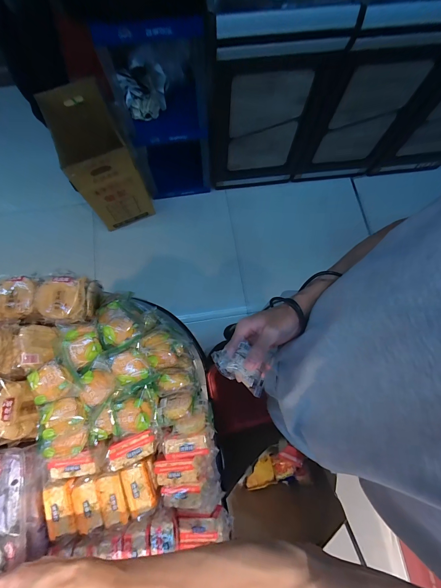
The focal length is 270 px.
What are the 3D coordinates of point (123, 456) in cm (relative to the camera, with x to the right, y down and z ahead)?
(-15.4, 25.7, 42.2)

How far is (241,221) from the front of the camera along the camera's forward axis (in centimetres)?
177.0

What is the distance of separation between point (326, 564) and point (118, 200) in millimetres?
1442

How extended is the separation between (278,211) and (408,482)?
1.65 meters

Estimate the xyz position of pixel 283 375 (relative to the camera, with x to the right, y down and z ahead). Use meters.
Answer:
(0.101, 0.130, 0.425)

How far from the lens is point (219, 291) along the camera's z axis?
2011 mm

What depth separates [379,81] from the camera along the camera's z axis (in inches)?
38.19

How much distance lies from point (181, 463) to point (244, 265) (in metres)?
1.59

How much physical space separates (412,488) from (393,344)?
11.1 centimetres

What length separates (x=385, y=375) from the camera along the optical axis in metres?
0.25

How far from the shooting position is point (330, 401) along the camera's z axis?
1.125ft

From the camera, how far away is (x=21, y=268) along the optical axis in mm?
2115

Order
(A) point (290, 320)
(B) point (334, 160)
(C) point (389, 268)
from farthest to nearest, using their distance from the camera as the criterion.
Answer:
(B) point (334, 160), (A) point (290, 320), (C) point (389, 268)

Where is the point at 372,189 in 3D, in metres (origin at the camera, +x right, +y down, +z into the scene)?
(0.914, -0.626, 1.602)

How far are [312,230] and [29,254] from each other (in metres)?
2.11

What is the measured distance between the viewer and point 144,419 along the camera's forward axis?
40.7 cm

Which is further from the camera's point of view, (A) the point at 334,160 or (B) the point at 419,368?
(A) the point at 334,160

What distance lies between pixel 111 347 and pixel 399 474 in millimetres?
418

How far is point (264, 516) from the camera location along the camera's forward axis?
68.9cm

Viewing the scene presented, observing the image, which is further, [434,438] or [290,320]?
[290,320]

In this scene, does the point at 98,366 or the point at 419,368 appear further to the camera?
the point at 98,366

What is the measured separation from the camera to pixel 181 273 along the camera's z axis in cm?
190.3

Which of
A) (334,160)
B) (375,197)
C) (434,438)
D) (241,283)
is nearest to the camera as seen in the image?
(434,438)
